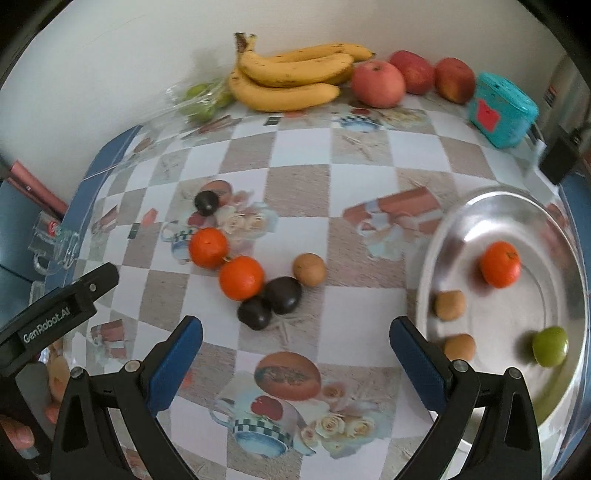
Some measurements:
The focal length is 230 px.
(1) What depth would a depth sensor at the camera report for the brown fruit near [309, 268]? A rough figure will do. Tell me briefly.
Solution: Roughly 6 inches.
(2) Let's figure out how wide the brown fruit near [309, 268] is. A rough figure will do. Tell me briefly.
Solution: Around 1 inch across.
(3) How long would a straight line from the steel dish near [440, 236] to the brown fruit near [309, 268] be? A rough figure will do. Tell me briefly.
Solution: Just about 4 inches.
